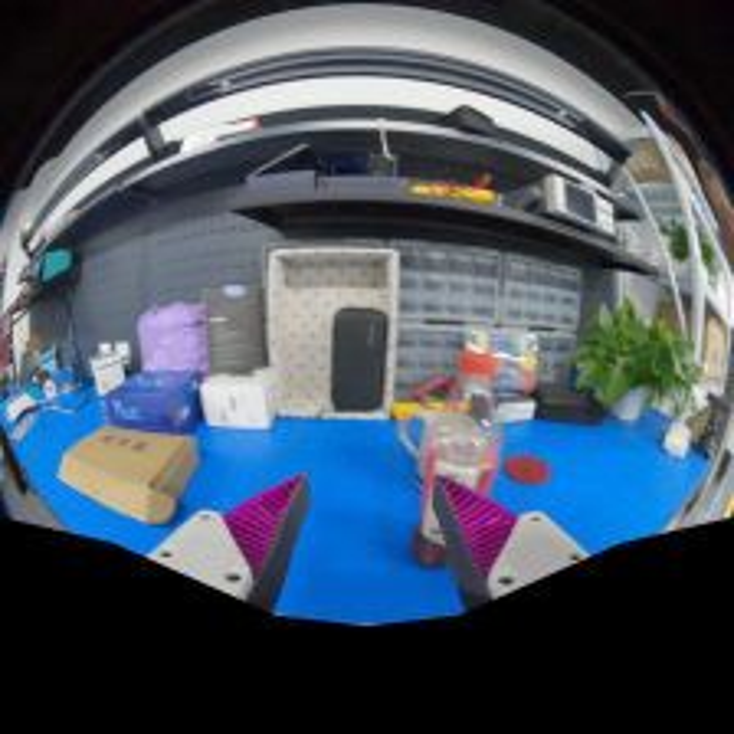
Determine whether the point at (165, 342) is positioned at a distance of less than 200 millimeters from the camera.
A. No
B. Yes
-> A.
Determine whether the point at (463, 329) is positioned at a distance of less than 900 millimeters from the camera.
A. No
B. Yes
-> B.
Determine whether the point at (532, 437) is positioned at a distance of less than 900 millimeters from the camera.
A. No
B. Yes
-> B.
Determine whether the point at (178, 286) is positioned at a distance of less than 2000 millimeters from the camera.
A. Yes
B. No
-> A.
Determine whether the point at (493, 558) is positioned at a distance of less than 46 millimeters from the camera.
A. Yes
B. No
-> B.
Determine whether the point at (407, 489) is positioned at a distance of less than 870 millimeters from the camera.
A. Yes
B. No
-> A.
